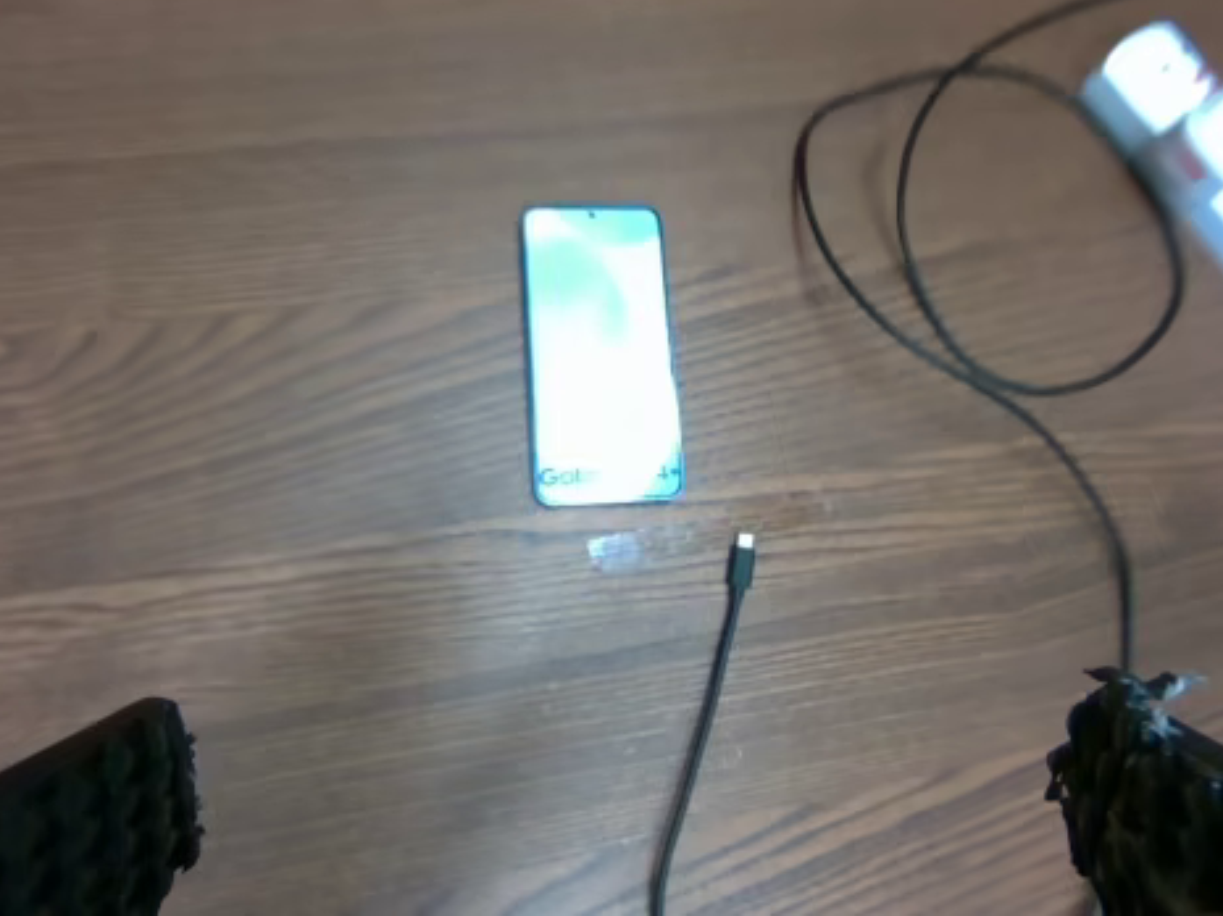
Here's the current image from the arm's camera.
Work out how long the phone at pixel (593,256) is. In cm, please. Approximately 15.9 centimetres.
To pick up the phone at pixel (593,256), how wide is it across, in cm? My estimate is 7.4 centimetres.
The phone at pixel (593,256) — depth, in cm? I'd say 45.2 centimetres.
